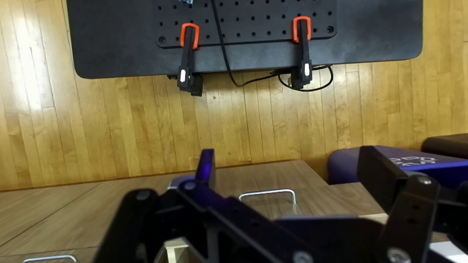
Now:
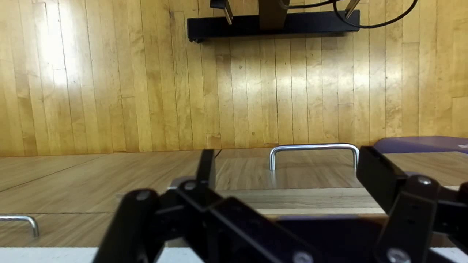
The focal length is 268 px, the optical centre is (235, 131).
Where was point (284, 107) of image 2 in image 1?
[254, 130]
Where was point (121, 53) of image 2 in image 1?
[106, 90]
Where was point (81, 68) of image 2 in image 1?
[69, 105]
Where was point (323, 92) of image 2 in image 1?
[285, 115]
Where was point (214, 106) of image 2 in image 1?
[194, 132]
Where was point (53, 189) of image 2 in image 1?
[69, 225]
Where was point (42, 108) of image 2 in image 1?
[34, 143]
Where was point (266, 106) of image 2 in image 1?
[239, 129]
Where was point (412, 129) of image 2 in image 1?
[358, 141]
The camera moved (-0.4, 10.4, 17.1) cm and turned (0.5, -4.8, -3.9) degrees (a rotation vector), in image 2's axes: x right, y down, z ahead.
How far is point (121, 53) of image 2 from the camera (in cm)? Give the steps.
Same point in image 1: (106, 90)
Lens distortion: small
Without the rotation = (106, 90) rotated by (-0.5, 4.8, 3.9) degrees = (136, 86)
Parallax in y = 86 − 53 = 33 px
Pixels from centre = 86 − 131 = -45 px
Depth = (focal length × move down − pixels from centre × move ahead) / parallax = (268 × 10.4 − (-45) × 17.1) / 33 = (2787.2 − (-769.5)) / 33 = 3556.7 / 33 = 107.8 cm
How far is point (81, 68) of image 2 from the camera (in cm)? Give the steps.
Same point in image 1: (69, 105)
Lens distortion: small
Without the rotation = (69, 105) rotated by (-0.5, 4.8, 3.9) degrees = (101, 99)
Parallax in y = 99 − 68 = 31 px
Pixels from centre = 99 − 131 = -32 px
Depth = (focal length × move down − pixels from centre × move ahead) / parallax = (268 × 10.4 − (-32) × 17.1) / 31 = (2787.2 − (-547.2)) / 31 = 3334.4 / 31 = 107.6 cm
